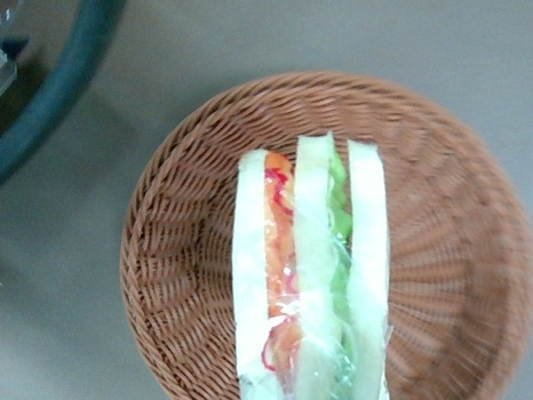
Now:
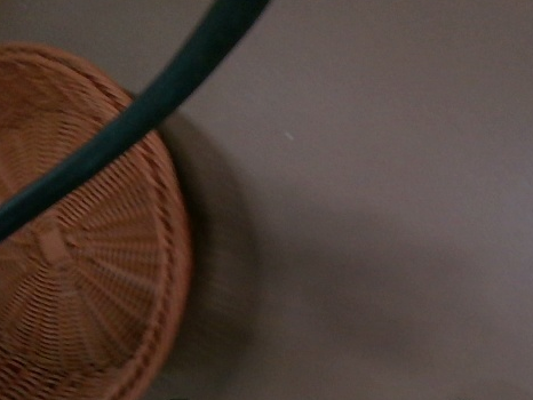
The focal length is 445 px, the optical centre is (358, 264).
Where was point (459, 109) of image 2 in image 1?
out of view
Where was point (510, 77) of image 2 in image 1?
out of view
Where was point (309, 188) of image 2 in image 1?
out of view
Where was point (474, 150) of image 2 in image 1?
out of view
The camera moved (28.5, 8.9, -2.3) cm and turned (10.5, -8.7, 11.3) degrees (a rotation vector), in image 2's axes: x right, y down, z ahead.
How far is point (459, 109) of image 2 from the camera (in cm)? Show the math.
In image 1: out of view, so can't triangulate
Estimated depth: about 29.8 cm
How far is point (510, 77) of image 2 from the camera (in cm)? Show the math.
In image 1: out of view, so can't triangulate
Estimated depth: about 28.9 cm
